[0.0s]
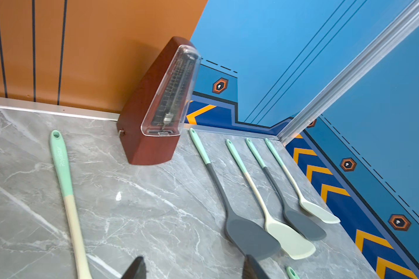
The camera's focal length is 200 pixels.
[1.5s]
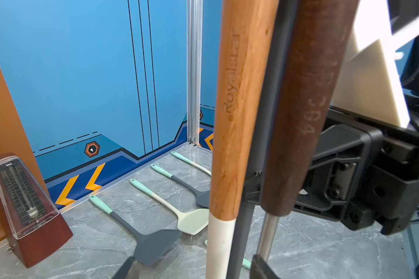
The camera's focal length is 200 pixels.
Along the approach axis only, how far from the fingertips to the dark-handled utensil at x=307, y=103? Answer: Roughly 1.0 centimetres ahead of the tips.
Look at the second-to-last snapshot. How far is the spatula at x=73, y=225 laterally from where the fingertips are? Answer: Estimate: 15.4 centimetres left.
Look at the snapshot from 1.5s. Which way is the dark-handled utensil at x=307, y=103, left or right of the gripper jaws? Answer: My answer: right.
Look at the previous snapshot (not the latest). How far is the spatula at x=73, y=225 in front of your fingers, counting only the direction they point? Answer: Around 12.3 centimetres to go.
